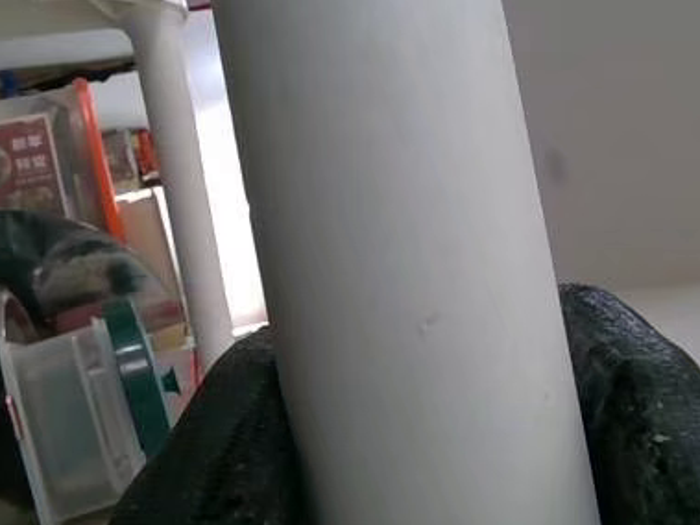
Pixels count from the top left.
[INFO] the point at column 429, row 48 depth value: 6.4 cm.
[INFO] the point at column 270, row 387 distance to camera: 7.5 cm.
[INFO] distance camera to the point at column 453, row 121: 6.4 cm.
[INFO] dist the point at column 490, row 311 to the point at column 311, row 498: 2.5 cm.
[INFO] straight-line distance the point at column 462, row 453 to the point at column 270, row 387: 2.1 cm.
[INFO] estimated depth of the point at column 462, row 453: 6.4 cm.
